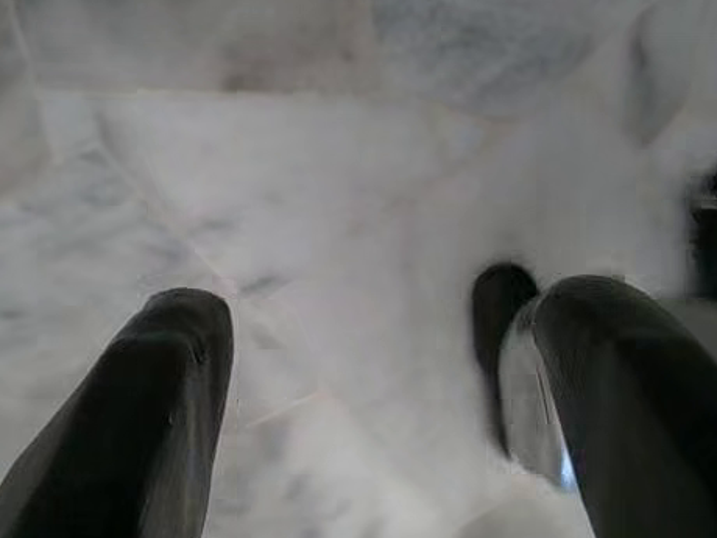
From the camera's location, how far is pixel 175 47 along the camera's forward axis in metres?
0.57

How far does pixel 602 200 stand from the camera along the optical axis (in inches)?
23.35

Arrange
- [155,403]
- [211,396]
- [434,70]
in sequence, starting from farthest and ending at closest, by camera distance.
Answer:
[434,70] → [211,396] → [155,403]

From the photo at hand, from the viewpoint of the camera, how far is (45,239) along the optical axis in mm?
601

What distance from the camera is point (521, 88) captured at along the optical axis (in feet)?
1.90

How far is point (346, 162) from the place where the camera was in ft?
1.93

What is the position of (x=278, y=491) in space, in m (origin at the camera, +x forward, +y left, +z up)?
(0.635, 0.080, -0.225)

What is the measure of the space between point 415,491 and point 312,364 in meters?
0.17

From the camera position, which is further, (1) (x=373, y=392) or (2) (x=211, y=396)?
(1) (x=373, y=392)

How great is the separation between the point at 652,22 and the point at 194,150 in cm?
42.8

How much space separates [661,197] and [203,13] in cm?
45.2

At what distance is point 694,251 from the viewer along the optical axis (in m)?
0.60

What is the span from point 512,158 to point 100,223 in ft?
1.28

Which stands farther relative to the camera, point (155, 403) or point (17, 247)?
point (17, 247)

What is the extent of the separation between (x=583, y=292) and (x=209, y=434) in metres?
0.06

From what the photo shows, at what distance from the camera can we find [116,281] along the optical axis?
605 mm

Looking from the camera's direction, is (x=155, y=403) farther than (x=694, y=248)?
No

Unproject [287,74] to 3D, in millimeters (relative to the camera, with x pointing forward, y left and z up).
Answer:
(577, 64, 177)

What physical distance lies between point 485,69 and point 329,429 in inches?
14.63

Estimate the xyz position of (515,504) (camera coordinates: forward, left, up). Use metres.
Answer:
(0.633, -0.157, -0.236)

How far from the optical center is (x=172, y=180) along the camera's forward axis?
0.59 meters

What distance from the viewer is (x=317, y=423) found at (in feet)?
2.05

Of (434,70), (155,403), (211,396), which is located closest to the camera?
(155,403)
